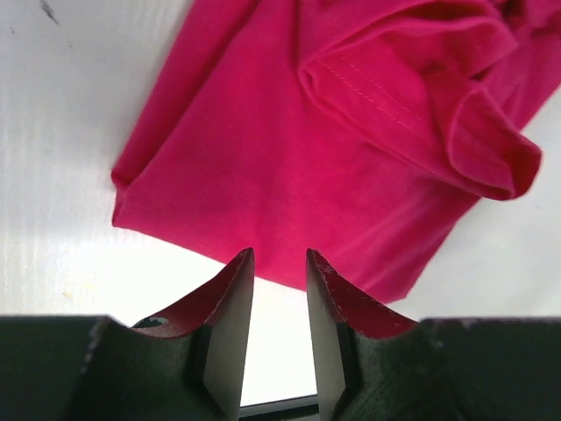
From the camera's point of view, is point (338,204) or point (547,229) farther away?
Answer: point (547,229)
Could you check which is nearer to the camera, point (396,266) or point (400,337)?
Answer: point (400,337)
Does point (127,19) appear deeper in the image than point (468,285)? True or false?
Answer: false
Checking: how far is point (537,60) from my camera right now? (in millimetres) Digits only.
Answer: 205
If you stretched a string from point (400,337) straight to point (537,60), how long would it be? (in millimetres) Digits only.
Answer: 243
